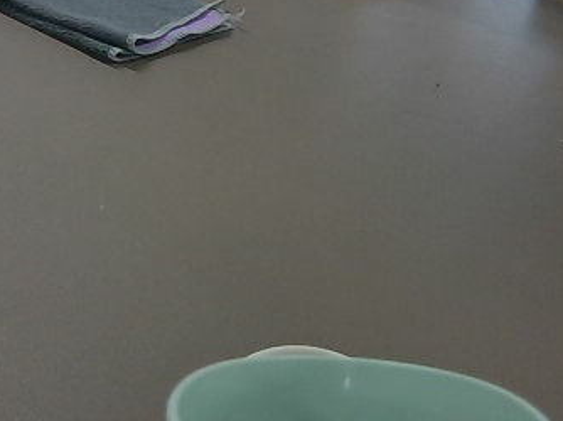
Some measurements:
What's the straight distance from point 351,339 over to point 236,253? Use cm. Spell it out.
seven centimetres
quick q: point 285,51 farther from cam than point 503,172? True or false?
true
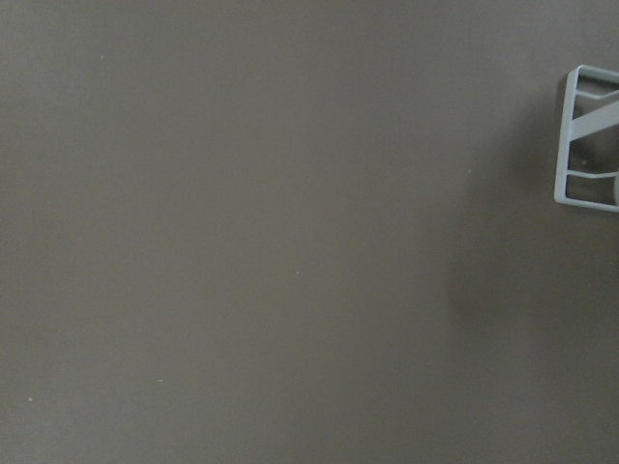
What's the straight distance from point 515,120 over to point 170,139? Use cm. Spell it out.
thirty-two centimetres
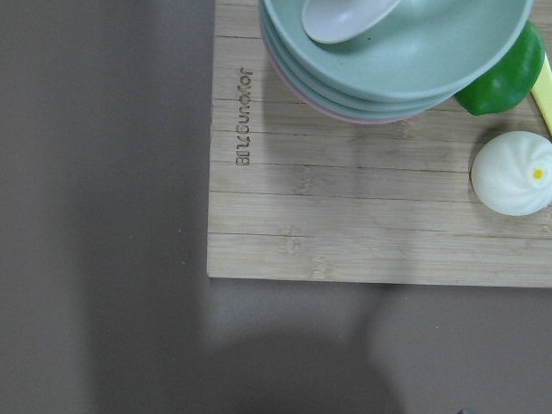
What's the straight distance from point 195,272 over to point 542,57? Use cm. Spell it out.
twenty-nine centimetres
